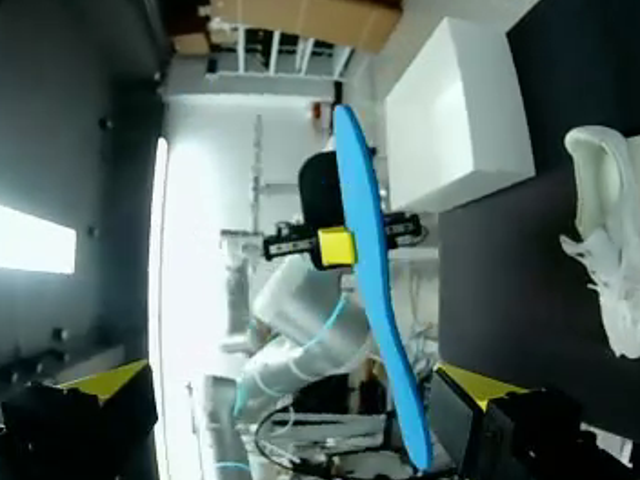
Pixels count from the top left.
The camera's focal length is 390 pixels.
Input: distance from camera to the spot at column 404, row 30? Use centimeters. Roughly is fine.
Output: Roughly 295 cm
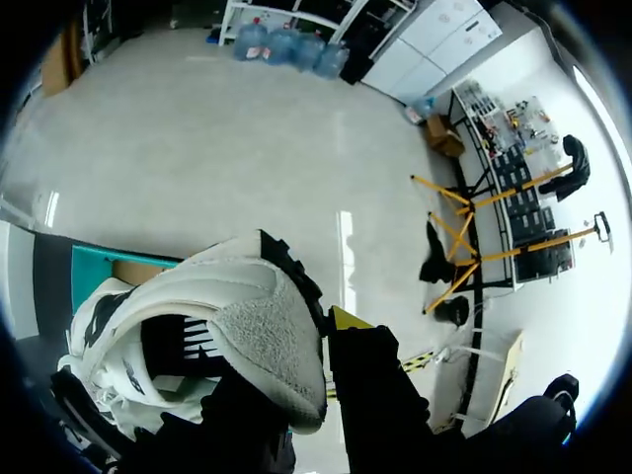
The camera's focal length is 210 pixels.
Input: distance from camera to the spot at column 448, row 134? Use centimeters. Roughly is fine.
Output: Roughly 198 cm
